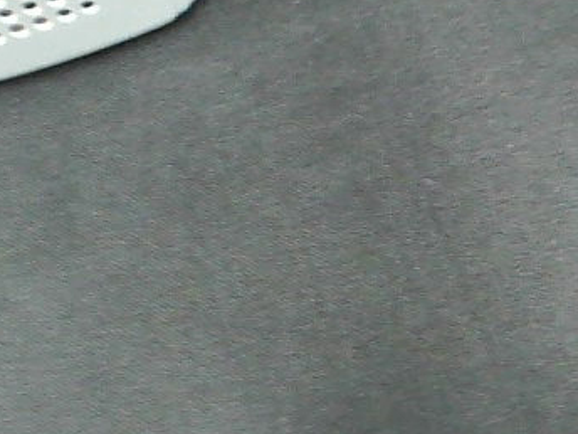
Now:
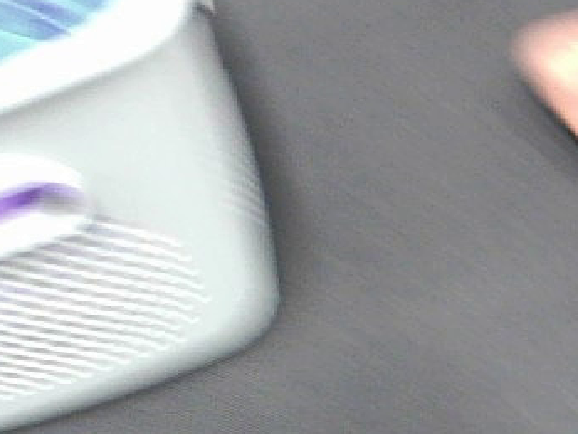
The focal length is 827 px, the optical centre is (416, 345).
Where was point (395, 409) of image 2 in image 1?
[362, 125]
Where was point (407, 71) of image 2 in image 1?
out of view
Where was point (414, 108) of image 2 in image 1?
out of view
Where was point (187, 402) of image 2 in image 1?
[112, 90]
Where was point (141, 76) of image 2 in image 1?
out of view
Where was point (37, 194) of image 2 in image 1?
out of view
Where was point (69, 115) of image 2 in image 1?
out of view
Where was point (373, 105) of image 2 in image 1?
out of view
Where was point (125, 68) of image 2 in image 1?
out of view
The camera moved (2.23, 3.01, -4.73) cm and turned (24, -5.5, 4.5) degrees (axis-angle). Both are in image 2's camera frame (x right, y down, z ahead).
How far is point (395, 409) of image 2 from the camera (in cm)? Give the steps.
Same point in image 1: (362, 125)
Lens distortion: small
Corrected for the turn = (362, 125) rotated by (-24, 5.5, -4.5) degrees = (440, 479)
Parallax in y = 479 - 409 = 70 px
Pixels from centre = 479 - 345 = 134 px
Depth = (focal length · move down - pixels from centre · move ahead) / parallax = (827 · 3.01 - 134 · (-4.73)) / 70 = (2489.27 - (-633.82)) / 70 = 3123.09 / 70 = 44.6 cm
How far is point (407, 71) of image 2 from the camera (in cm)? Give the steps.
Same point in image 1: out of view, so can't triangulate
Depth ≈ 62.8 cm
